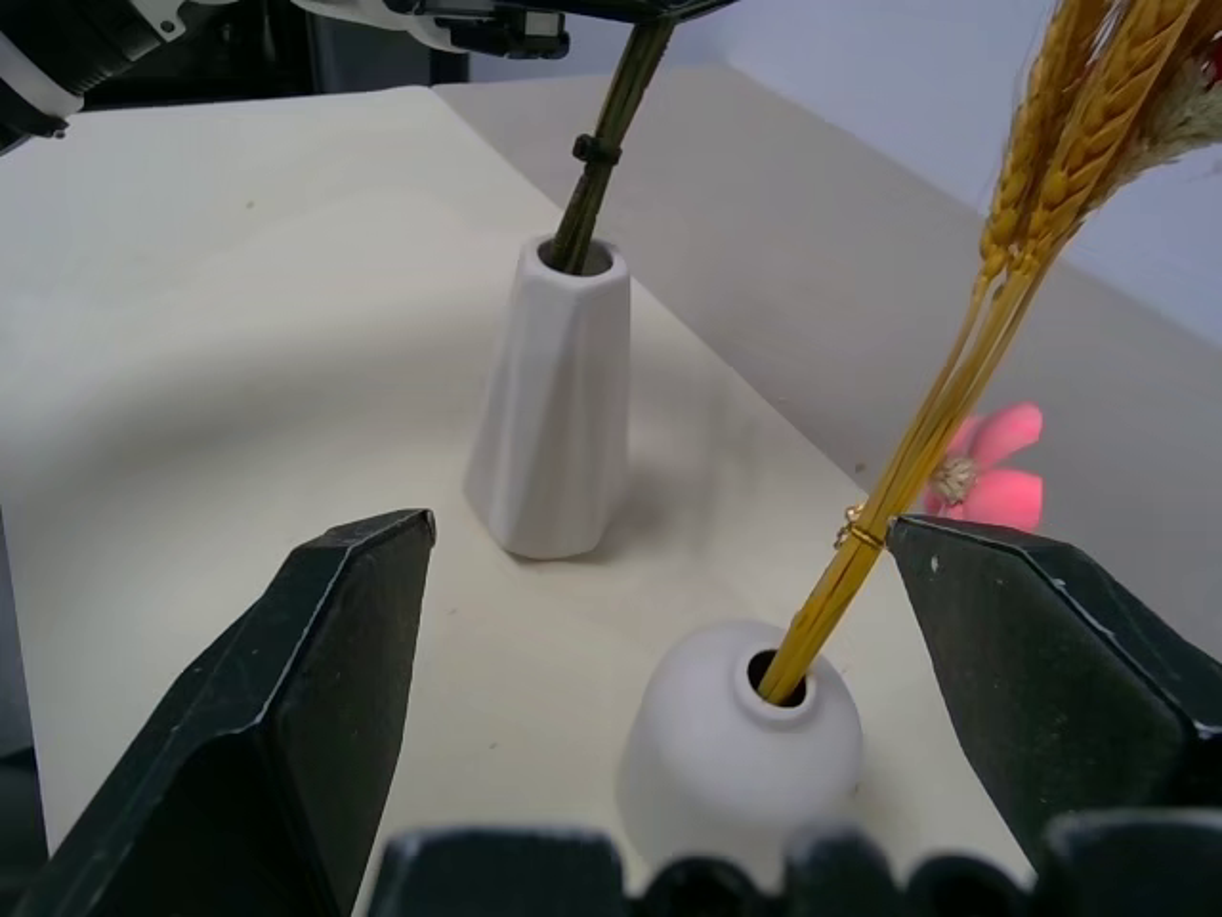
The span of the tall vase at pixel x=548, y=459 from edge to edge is 5.9 centimeters.
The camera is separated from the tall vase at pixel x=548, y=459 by 31.5 centimeters.
